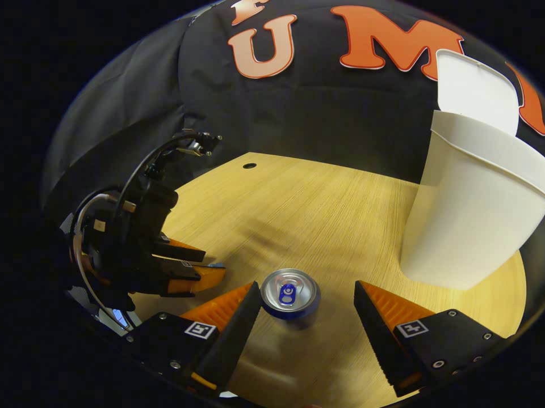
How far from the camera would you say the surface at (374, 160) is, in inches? 19.5 inches
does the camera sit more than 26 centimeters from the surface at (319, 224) yes
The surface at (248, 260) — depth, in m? 0.317 meters
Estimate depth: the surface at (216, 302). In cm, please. 11.0 centimeters
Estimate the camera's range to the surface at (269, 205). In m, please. 0.452 meters
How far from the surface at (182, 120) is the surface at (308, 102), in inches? 20.4 inches
